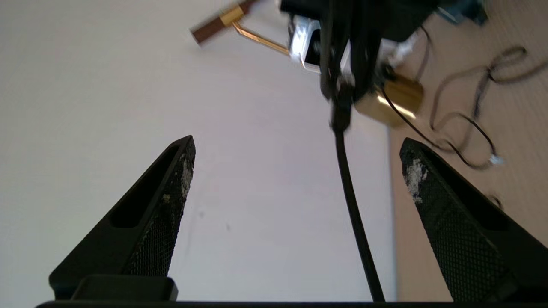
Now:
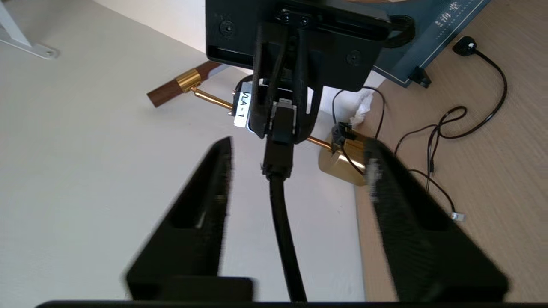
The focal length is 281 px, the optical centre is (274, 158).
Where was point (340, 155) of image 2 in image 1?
[378, 97]
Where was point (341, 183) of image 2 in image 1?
[376, 124]
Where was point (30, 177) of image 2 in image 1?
[97, 110]
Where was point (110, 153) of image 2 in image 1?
[162, 89]
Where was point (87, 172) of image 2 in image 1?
[145, 106]
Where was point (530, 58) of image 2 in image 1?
out of view
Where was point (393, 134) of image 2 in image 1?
[435, 76]
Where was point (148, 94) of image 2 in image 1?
[190, 30]
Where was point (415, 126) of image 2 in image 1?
[462, 69]
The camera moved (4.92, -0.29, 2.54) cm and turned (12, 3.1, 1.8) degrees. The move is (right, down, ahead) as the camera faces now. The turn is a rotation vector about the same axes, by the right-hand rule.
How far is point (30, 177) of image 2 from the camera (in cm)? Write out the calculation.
Match in image 1: (97, 110)
Lens distortion: small
Corrected for the turn = (97, 110) rotated by (-12, -3.1, -1.8) degrees = (77, 175)
Shift in x = 77 - 30 = 47 px
Pixels from centre = 77 - 274 = -197 px
Depth = (focal length * move right - pixels from centre * move ahead) / shift = (281 * 4.92 - (-197) * 2.54) / 47 = (1382.52 - (-500.38)) / 47 = 1882.9 / 47 = 40.1 cm
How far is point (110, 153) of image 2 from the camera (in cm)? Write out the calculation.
Match in image 1: (162, 89)
Lens distortion: small
Corrected for the turn = (162, 89) rotated by (-12, -3.1, -1.8) degrees = (146, 152)
Shift in x = 146 - 110 = 36 px
Pixels from centre = 146 - 274 = -128 px
Depth = (focal length * move right - pixels from centre * move ahead) / shift = (281 * 4.92 - (-128) * 2.54) / 36 = (1382.52 - (-325.12)) / 36 = 1707.64 / 36 = 47.4 cm
